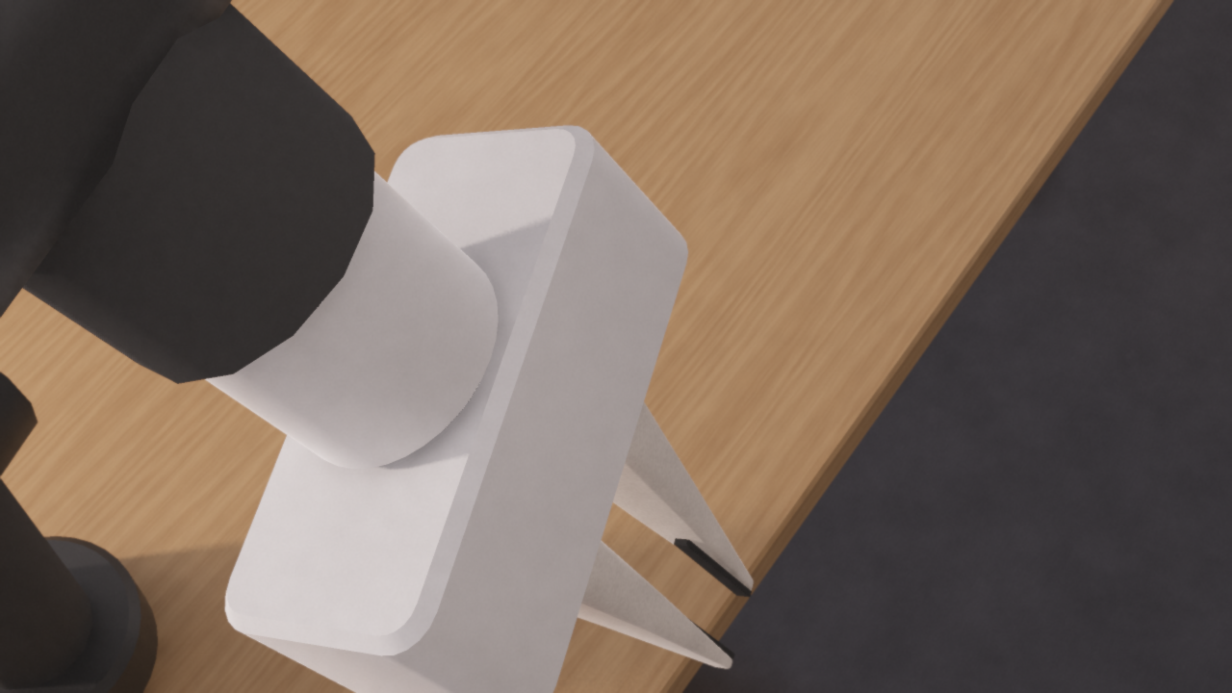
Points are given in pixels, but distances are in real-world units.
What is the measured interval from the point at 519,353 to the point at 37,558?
0.426 meters

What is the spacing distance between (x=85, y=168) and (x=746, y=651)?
4.644 feet

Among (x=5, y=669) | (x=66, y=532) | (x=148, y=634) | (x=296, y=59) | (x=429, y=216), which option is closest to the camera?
(x=429, y=216)

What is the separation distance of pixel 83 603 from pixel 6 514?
93 mm

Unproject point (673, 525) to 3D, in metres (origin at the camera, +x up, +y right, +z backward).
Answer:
(-0.042, 0.014, -0.392)

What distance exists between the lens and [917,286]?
2.770 ft

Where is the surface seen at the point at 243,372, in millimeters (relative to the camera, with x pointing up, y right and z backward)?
(-4, -62, -277)

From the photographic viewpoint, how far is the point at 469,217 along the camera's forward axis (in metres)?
0.329

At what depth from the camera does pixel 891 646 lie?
1586 mm

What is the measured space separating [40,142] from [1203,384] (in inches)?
65.70

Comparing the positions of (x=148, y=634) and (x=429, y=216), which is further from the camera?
(x=148, y=634)

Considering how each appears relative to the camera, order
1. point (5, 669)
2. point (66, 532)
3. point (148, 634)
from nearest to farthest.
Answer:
point (5, 669), point (148, 634), point (66, 532)

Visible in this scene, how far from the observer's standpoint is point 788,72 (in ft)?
3.049

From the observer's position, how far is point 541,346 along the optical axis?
12.21 inches

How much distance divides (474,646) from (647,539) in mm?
479

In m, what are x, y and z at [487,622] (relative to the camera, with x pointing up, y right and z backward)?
(-0.050, -0.023, -0.298)

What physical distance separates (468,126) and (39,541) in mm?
353

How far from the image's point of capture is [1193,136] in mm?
1916

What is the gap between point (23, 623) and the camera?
2.195 ft

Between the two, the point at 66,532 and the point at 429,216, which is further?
the point at 66,532

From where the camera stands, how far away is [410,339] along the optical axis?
0.286 meters

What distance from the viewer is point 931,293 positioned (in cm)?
84.1

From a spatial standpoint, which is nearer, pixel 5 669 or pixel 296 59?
pixel 5 669
